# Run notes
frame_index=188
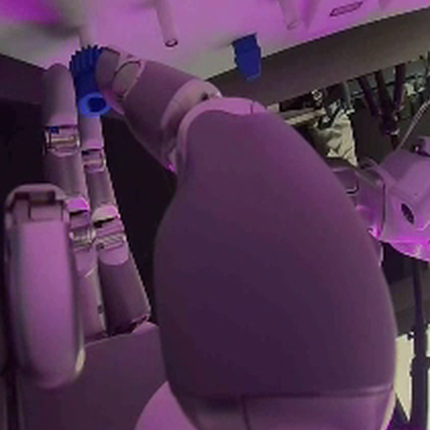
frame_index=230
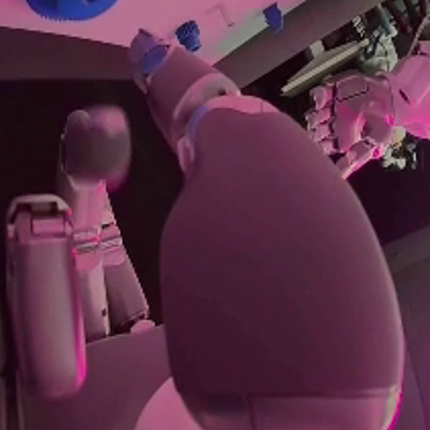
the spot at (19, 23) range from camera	115 millimetres
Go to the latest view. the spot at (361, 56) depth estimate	1433 millimetres
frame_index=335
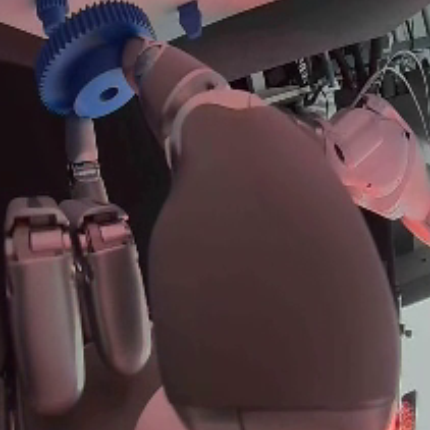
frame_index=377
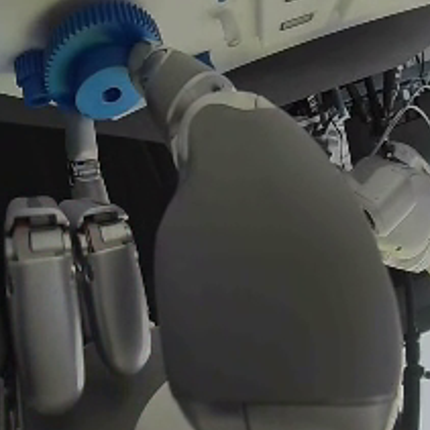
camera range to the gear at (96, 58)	99 millimetres
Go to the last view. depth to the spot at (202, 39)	175 millimetres
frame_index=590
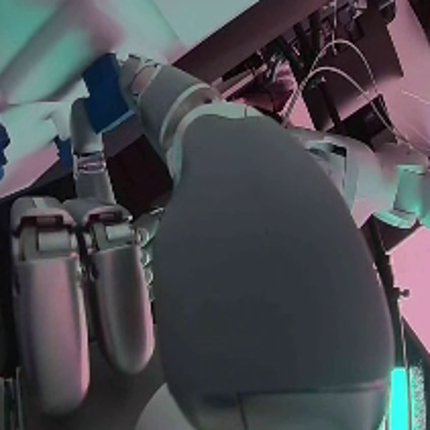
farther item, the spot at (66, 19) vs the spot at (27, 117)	The spot at (27, 117)
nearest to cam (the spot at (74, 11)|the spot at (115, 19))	The spot at (74, 11)
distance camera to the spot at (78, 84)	129 millimetres
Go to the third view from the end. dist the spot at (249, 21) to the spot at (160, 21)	132 millimetres
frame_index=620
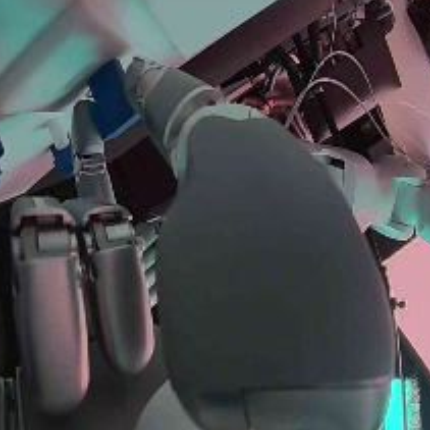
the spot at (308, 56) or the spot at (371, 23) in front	The spot at (308, 56)
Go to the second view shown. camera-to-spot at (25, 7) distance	106 millimetres
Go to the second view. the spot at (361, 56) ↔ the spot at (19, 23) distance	1778 millimetres
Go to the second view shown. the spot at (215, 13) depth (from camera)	240 millimetres
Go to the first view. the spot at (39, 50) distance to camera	109 millimetres
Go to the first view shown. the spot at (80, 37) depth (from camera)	115 millimetres
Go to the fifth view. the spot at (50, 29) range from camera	75 millimetres
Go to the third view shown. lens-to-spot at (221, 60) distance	437 millimetres
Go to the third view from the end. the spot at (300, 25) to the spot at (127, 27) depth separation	83 millimetres
